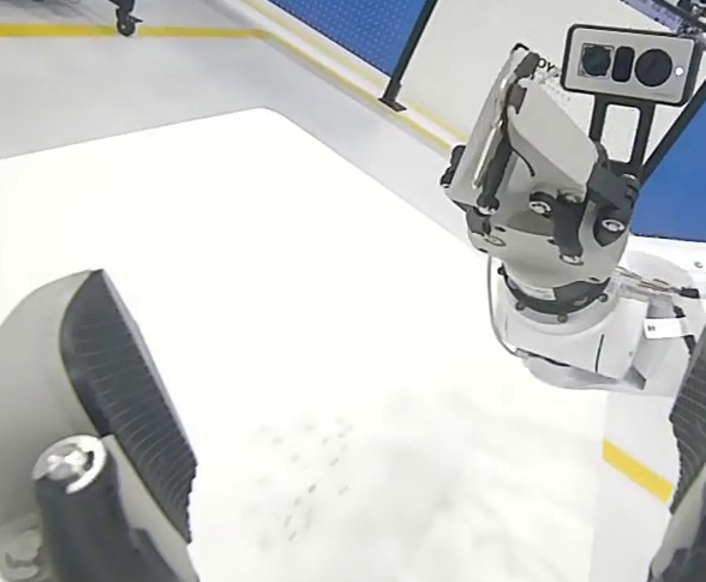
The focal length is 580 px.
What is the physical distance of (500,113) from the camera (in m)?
0.199

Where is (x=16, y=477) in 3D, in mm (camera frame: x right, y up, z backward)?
(-47, -26, -86)

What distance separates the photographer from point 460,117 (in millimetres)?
3194

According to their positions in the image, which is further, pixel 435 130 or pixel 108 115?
pixel 435 130

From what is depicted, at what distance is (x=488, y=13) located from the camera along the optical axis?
2861mm

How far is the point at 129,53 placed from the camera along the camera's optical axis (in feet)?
7.936

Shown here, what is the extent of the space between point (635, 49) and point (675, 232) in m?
2.979

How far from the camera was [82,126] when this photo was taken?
191.1 cm

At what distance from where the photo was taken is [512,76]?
0.197 meters

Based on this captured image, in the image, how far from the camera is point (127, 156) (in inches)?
23.32

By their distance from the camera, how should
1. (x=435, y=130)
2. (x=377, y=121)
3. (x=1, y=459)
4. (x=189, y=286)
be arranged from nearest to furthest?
(x=1, y=459) → (x=189, y=286) → (x=377, y=121) → (x=435, y=130)

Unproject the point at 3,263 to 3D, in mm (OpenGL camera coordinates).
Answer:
(-245, 19, -430)

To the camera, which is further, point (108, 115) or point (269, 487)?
point (108, 115)

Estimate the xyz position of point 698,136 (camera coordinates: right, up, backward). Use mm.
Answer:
(1668, 755, -2576)

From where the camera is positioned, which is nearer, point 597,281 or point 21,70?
point 597,281

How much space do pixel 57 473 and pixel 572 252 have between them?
21.0 centimetres

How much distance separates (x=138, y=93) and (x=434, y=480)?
2154 millimetres

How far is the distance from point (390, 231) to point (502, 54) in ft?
8.524

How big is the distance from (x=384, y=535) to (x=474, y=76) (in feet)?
9.965

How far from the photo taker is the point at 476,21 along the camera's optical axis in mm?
2905

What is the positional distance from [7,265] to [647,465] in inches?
74.14

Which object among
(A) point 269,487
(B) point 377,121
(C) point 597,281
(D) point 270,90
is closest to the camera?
(C) point 597,281

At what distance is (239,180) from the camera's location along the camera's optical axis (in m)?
0.649
